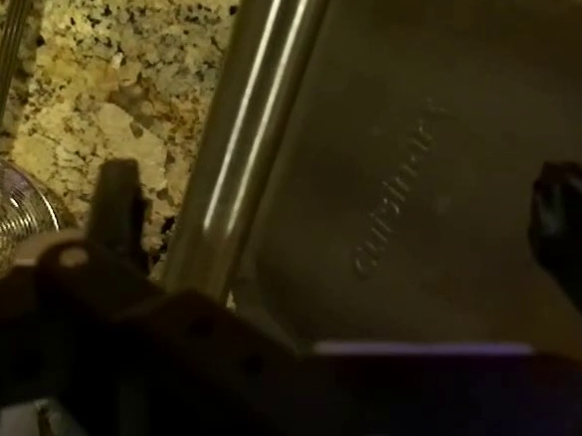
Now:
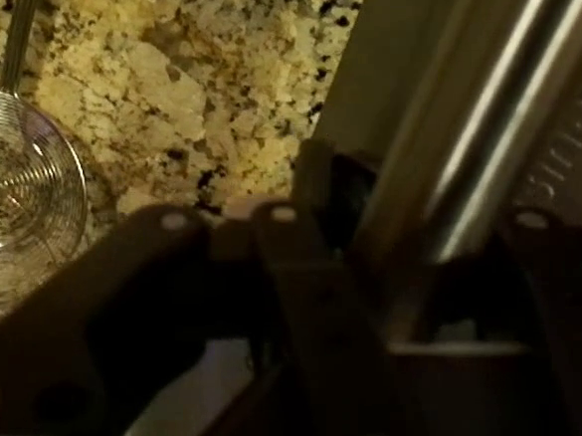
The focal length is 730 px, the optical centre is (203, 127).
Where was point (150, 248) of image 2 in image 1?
on the gripper
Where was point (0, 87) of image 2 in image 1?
out of view
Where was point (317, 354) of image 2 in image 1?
on the gripper
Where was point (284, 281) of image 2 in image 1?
on the gripper
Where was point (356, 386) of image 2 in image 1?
on the gripper
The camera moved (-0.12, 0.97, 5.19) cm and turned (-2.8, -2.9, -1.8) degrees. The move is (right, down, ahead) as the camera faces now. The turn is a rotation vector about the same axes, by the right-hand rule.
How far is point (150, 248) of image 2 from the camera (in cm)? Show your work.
In image 1: it moves with the camera, so can't triangulate
Estimated depth ≈ 11.6 cm
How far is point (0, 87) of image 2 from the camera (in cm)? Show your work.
In image 1: out of view, so can't triangulate
Estimated depth ≈ 44.5 cm
